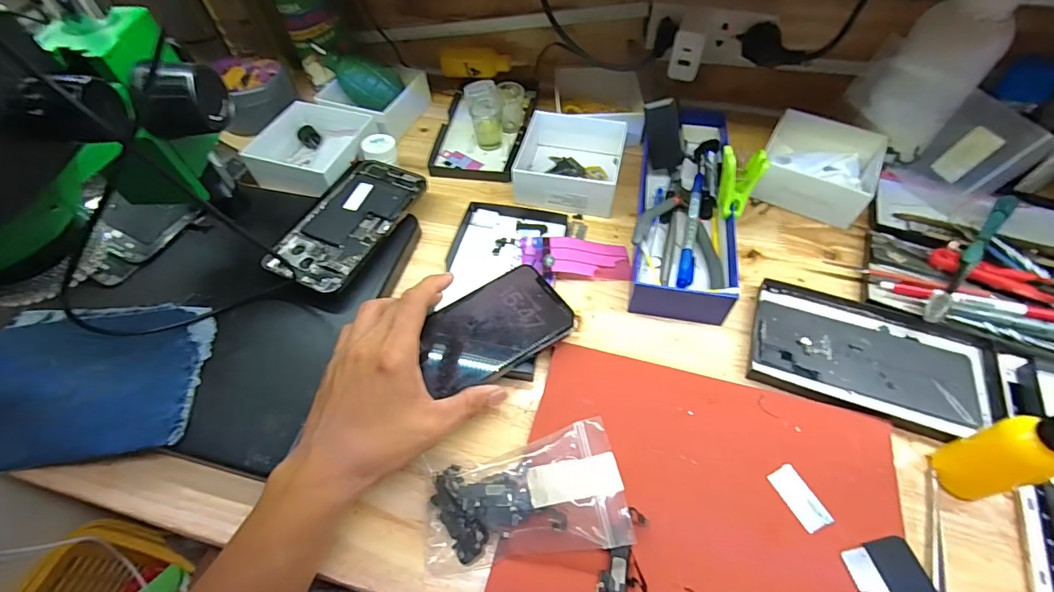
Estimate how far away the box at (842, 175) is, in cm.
47.8
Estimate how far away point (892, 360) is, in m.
0.362
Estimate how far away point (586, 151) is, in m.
0.468
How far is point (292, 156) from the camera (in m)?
0.485
